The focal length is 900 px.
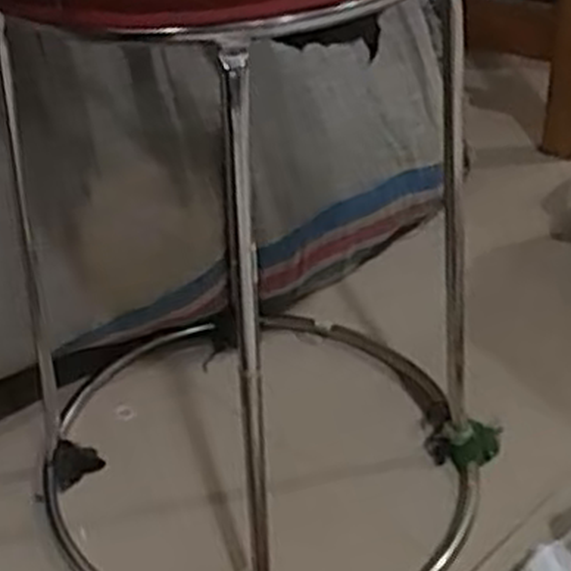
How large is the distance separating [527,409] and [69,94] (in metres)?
0.47

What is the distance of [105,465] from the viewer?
786 millimetres

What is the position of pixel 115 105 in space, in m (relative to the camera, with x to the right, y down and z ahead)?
(-0.141, -0.150, 0.728)

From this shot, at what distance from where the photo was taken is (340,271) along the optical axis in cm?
98.5

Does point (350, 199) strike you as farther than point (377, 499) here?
Yes

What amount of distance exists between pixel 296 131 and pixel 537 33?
0.46 metres

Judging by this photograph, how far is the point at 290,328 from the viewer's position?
3.052ft

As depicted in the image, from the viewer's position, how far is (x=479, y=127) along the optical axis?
131.2 centimetres

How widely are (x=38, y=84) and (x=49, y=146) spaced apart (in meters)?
0.05

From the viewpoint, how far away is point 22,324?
2.328ft

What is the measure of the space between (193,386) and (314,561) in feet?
0.74

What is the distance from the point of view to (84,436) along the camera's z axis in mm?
812

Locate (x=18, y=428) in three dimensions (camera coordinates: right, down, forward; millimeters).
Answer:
(-245, 131, 816)

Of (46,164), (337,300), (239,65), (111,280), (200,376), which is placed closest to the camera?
(239,65)

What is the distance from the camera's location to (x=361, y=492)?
2.500 ft

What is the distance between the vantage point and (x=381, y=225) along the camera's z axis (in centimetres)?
97.6

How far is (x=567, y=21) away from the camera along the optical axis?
1.15 meters

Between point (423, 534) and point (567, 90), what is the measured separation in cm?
69.0

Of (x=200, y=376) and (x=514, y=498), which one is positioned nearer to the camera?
(x=514, y=498)

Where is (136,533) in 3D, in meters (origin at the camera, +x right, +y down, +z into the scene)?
(-0.120, 0.194, 0.727)

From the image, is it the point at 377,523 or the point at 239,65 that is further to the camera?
the point at 377,523

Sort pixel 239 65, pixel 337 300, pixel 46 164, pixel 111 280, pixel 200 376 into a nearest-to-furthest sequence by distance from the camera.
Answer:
1. pixel 239 65
2. pixel 46 164
3. pixel 111 280
4. pixel 200 376
5. pixel 337 300

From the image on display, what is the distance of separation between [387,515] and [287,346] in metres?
0.23
